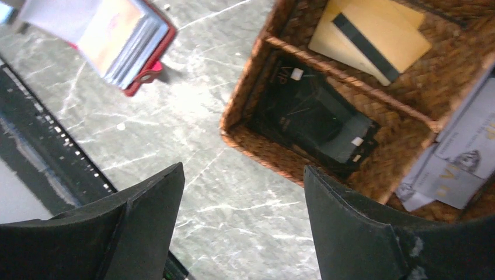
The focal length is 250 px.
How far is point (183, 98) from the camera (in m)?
0.306
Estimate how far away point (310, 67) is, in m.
0.264
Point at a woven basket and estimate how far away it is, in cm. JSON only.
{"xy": [418, 94], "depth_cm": 24.7}
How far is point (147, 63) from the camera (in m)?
0.299
